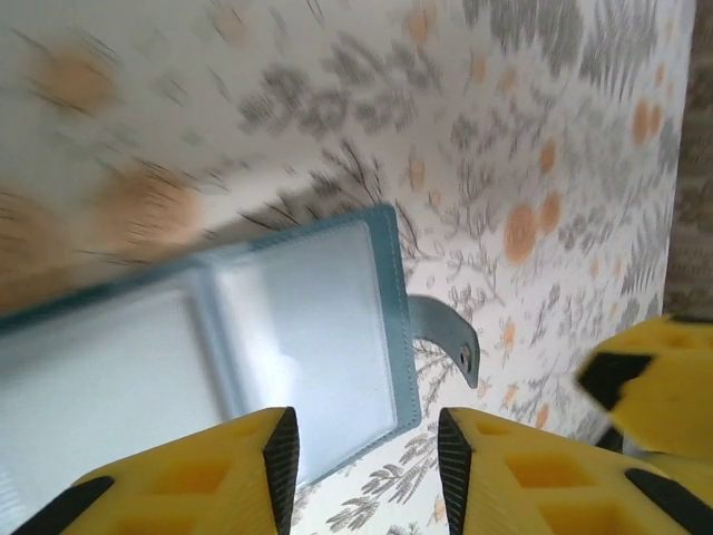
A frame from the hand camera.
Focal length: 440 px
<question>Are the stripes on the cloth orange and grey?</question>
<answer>It has no stripes; the pattern is plants and flowers.</answer>
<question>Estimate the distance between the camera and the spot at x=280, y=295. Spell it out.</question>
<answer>sixteen centimetres</answer>
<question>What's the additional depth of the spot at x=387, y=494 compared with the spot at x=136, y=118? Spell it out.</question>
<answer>ten centimetres</answer>
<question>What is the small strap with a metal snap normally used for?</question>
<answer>It is used to fasten the holder shut.</answer>
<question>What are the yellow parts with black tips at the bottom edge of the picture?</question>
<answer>They are the fingers of the gripper.</answer>
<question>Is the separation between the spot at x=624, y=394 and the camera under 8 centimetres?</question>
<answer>nope</answer>
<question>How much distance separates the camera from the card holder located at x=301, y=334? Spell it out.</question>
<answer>seventeen centimetres</answer>
